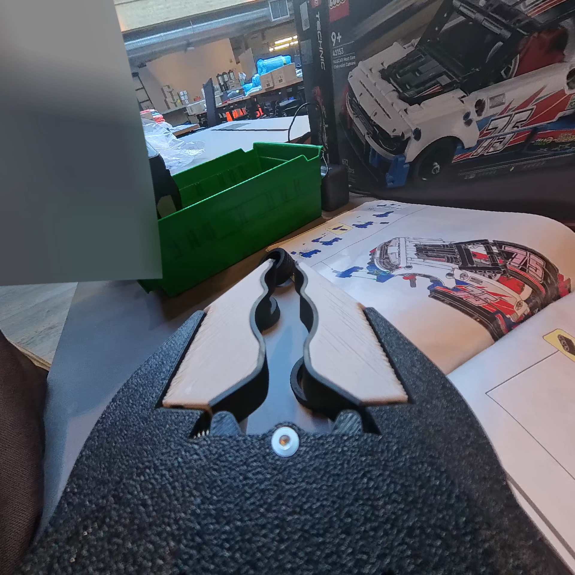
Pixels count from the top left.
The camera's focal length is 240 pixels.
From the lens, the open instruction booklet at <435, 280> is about 19.2 centimeters away.
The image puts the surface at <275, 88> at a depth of 256.7 centimeters.
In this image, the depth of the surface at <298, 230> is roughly 38.5 centimeters.
